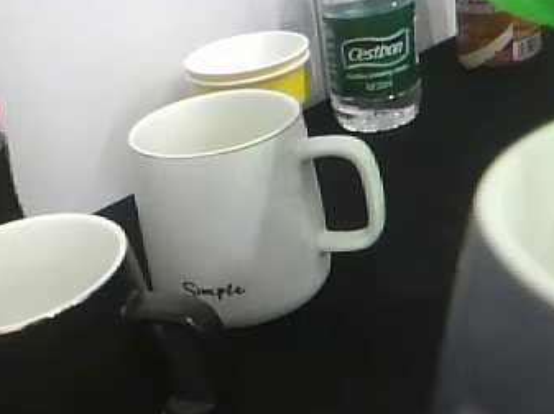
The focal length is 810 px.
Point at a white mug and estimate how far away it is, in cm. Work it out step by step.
Position in the image: (229, 196)
Opposite edges: (141, 226), (380, 182)
Size in the image = √((380 − 141)² + (226 − 182)²) = 243 px
Real size ≈ 10.9 cm
Depth = focal length × real size ÷ size in the image = 810 × 10.9 ÷ 243 = 36.3 cm
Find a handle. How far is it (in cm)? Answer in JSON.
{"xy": [341, 147], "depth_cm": 34.6}
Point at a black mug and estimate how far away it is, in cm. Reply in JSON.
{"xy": [53, 340], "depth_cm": 25.8}
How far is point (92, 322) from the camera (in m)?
0.263
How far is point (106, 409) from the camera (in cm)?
27.1
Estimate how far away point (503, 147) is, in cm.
46.1
